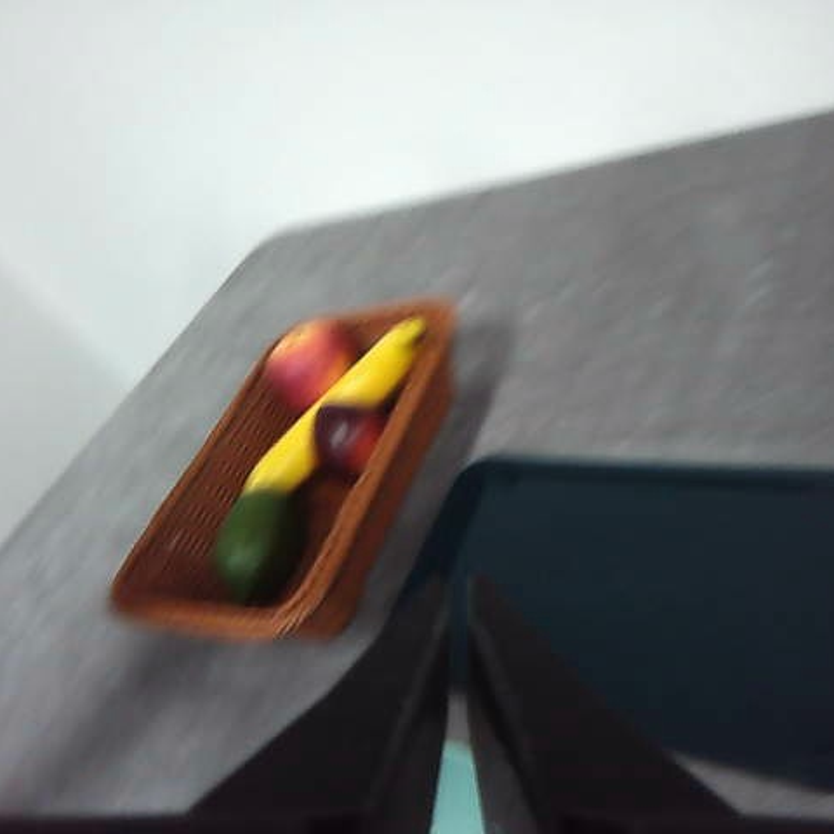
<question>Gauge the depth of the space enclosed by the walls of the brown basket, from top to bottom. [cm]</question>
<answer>~5.9 cm</answer>
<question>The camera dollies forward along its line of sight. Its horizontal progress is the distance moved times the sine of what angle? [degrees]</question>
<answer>~55°</answer>
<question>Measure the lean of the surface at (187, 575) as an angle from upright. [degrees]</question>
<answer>~14°</answer>
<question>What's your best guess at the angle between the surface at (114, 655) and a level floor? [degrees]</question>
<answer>~0°</answer>
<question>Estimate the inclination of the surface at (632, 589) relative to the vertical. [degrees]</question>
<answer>~90°</answer>
